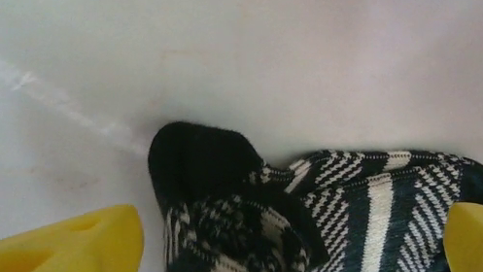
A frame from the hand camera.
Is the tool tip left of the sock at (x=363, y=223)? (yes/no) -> Yes
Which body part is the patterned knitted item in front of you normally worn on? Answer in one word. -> Foot
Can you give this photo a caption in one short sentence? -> A black and white patterned sock lies on a pale surface between two yellow gripper fingers.
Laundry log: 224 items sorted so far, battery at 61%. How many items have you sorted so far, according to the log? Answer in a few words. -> 224 items
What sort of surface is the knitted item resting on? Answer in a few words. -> A plain, whitish surface
